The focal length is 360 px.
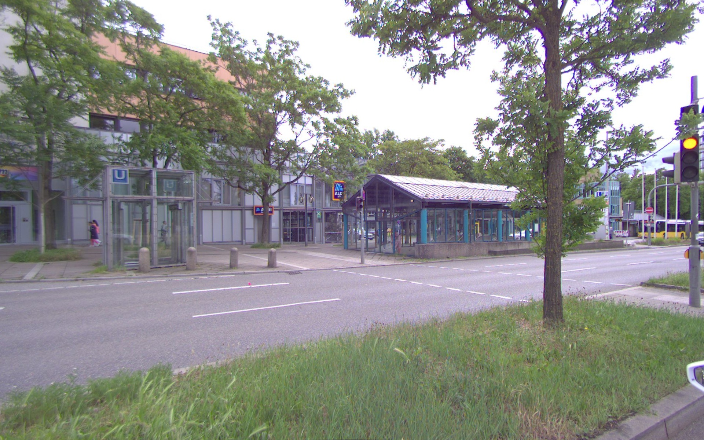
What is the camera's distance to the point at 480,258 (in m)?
18.1

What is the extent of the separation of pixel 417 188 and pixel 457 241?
3636 millimetres

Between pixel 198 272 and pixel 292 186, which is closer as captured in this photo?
pixel 198 272

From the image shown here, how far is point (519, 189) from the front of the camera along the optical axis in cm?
504

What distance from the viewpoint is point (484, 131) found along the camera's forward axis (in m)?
4.53

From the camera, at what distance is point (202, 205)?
27613mm

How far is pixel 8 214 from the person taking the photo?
21.3 meters

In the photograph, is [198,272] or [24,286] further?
[198,272]

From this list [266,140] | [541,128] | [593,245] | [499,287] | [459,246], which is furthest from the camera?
[593,245]

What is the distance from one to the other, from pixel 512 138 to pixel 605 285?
22.4 feet

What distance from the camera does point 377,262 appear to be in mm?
16034

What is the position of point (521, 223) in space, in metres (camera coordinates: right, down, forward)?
(2.21, 0.01, 4.79)

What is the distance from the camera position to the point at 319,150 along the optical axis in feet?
84.4

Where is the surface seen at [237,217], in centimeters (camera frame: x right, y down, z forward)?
(-949, -36, 2926)

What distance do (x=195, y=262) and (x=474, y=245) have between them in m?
15.2

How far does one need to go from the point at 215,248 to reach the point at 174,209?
24.6ft

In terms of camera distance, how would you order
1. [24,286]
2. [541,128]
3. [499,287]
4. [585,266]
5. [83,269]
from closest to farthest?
[541,128]
[499,287]
[24,286]
[83,269]
[585,266]

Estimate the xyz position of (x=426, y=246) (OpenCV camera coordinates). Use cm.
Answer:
(364, 120, 1841)

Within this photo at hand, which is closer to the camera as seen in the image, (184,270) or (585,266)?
(184,270)

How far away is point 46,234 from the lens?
1857cm

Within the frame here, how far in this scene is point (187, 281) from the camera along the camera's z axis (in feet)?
33.5

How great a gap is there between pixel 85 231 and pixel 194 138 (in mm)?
11731

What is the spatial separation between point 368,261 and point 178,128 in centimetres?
980
